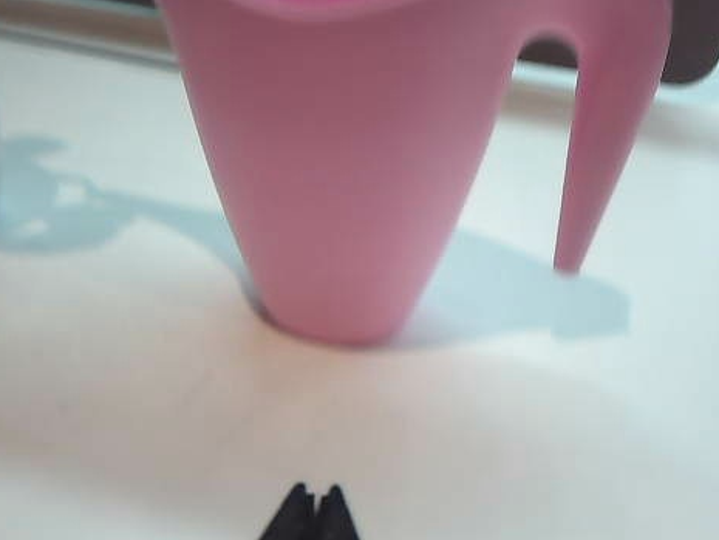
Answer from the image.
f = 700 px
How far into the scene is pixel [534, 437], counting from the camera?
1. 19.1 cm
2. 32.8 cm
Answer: 2
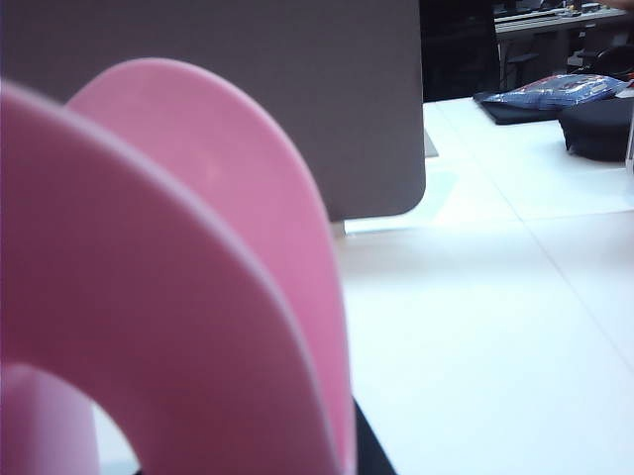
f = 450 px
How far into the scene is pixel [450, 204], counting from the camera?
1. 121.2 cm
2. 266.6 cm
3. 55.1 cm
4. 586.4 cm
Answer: 3
